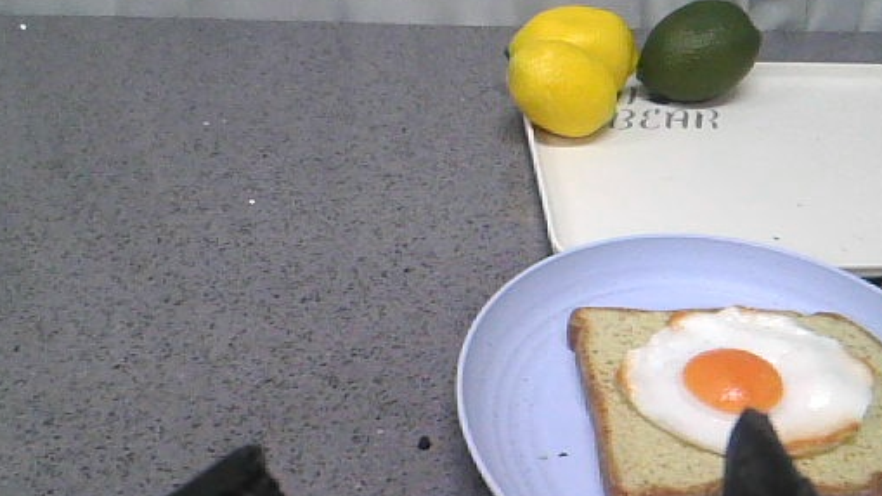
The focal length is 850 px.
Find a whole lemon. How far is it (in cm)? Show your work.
Pixel: (560, 85)
Endpoints: (510, 88), (617, 88)
Span in the image = 617 − 510 = 107 px
Physical span ≈ 7.0 cm
Depth = focal length × physical span ÷ span in the image = 850 × 7.0 ÷ 107 = 55.6 cm
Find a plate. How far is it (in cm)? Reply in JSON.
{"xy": [822, 162], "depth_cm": 56.6}
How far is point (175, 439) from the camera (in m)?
0.35
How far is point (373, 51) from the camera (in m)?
0.67
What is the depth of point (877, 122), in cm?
61.5
